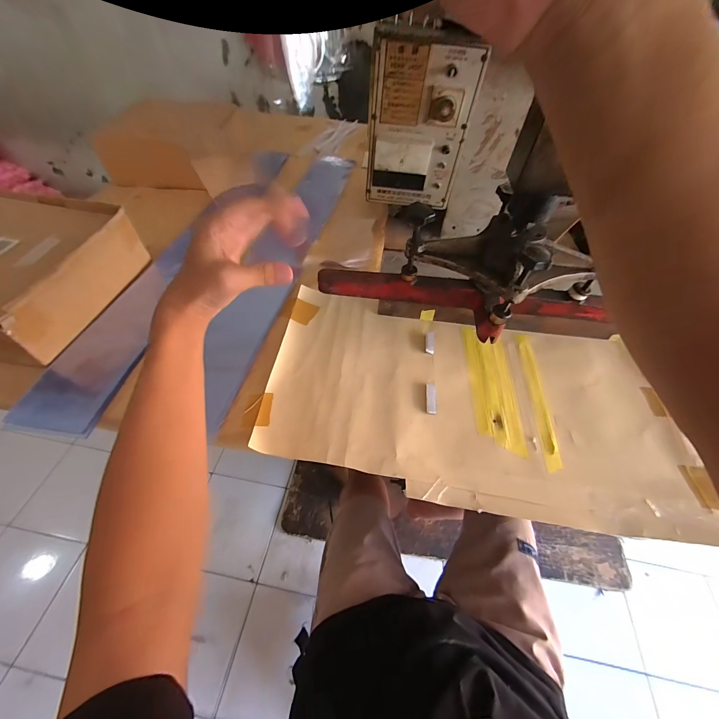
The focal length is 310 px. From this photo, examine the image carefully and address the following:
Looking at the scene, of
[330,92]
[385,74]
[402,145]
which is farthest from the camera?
[330,92]

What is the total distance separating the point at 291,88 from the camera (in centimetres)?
160.4

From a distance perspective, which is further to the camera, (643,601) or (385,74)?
(643,601)

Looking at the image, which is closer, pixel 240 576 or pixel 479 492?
pixel 479 492

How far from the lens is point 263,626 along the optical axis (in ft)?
3.268

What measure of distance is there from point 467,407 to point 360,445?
6.13 inches

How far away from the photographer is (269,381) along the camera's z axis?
1.383 feet

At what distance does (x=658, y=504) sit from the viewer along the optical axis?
1.149 feet

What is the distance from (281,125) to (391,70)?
731 mm

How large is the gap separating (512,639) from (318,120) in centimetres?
145.4

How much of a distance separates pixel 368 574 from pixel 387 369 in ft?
1.161

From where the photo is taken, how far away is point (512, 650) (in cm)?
41.5

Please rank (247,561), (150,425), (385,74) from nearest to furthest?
1. (150,425)
2. (385,74)
3. (247,561)

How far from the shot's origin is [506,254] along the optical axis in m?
0.366

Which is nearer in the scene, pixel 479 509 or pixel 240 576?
pixel 479 509

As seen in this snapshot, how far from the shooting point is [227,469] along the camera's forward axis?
1264 millimetres

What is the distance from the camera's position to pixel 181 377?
26.6cm

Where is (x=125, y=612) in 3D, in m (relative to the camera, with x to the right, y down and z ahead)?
(-0.152, 0.164, 0.201)

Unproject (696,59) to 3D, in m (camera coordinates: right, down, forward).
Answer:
(0.131, -0.116, 0.119)

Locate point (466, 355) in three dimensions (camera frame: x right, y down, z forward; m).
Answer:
(0.162, -0.006, 0.468)

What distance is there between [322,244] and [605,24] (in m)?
0.615

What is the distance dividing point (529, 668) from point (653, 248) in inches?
20.75

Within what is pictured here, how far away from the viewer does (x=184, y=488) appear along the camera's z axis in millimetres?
253
